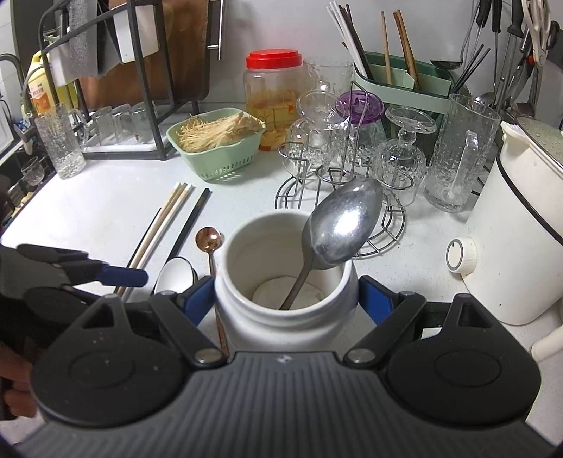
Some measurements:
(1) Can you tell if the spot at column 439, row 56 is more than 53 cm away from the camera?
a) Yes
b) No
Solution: b
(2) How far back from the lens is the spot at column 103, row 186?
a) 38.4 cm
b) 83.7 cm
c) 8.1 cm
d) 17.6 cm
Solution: a
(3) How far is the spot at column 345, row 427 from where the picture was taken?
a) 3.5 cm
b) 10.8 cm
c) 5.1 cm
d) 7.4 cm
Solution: a
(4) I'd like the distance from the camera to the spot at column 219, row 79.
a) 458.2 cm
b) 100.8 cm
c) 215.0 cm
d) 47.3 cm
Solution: d
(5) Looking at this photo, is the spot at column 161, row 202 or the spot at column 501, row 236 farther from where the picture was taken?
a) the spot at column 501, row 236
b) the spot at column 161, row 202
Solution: b
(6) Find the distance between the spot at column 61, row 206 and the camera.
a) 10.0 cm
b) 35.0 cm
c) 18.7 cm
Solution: b
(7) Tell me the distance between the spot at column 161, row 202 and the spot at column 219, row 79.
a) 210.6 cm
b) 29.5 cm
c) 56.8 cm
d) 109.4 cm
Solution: b
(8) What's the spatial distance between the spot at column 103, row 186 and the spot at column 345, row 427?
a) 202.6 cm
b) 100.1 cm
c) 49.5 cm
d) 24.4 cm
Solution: c
